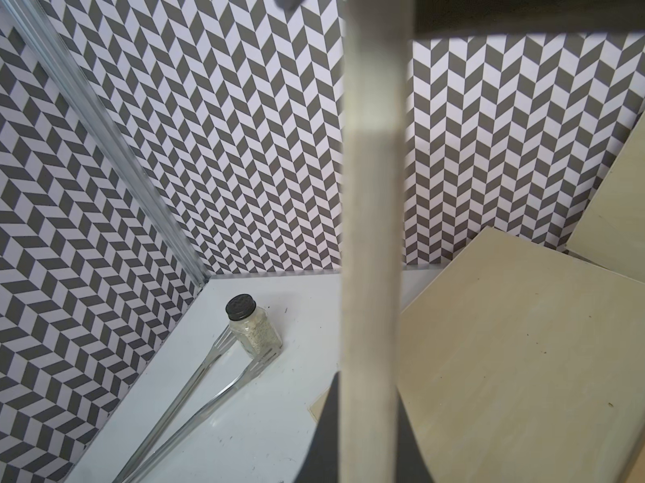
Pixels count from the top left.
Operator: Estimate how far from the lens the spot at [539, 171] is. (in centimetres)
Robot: approximately 43.7 cm
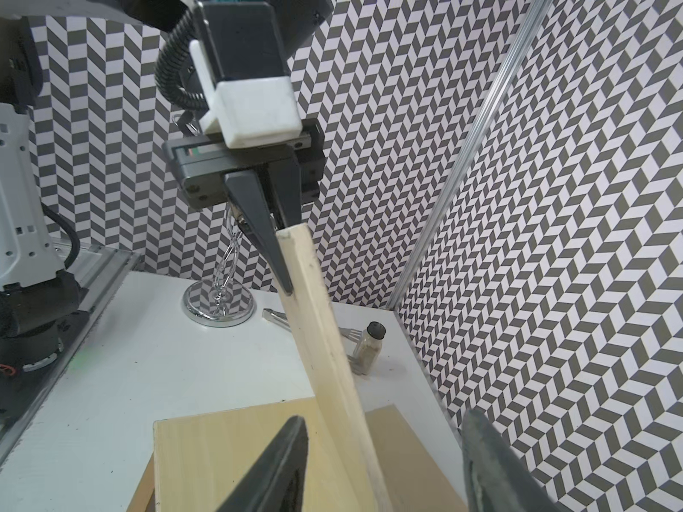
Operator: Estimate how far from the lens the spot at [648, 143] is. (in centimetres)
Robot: approximately 41.2 cm
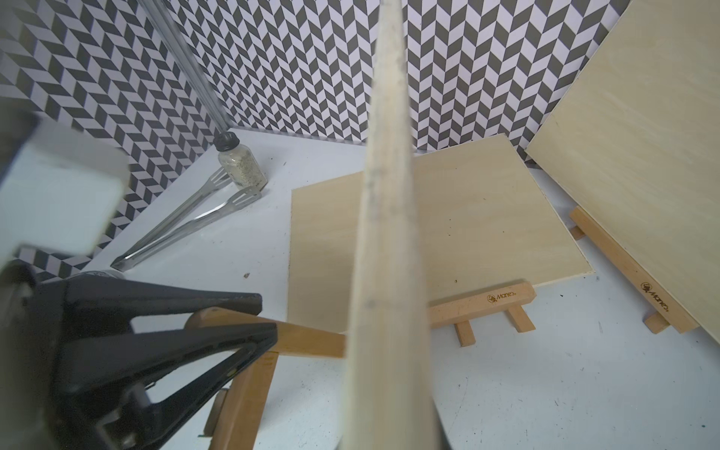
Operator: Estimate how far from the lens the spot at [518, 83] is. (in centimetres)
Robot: approximately 45.4 cm
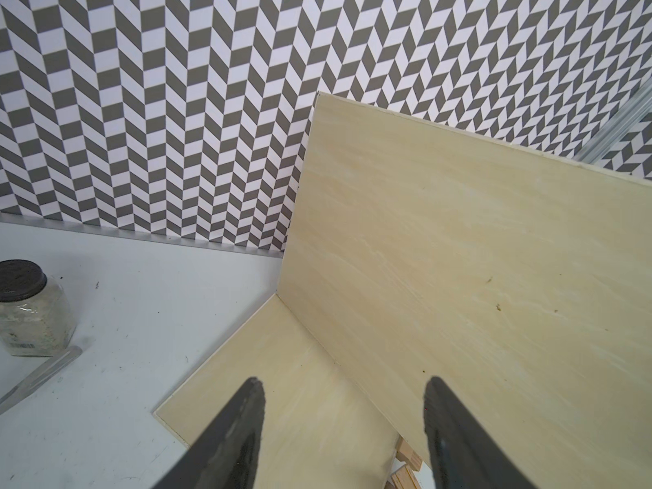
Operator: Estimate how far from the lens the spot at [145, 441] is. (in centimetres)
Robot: approximately 32.8 cm
